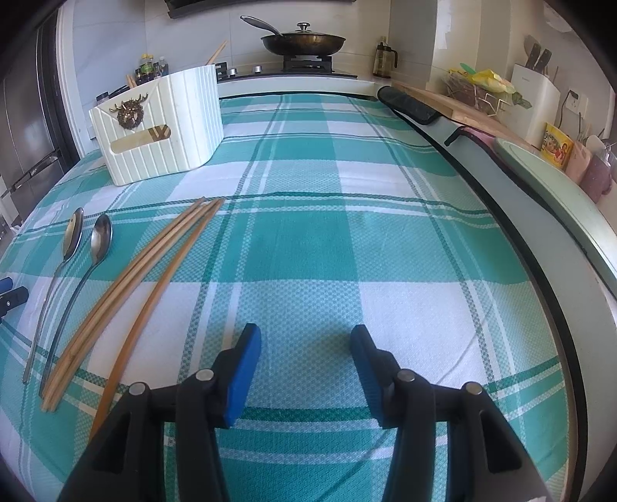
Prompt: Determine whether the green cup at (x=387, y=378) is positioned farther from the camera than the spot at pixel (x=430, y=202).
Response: no green cup in this image

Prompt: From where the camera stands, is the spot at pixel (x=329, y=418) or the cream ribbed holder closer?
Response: spot at pixel (x=329, y=418)

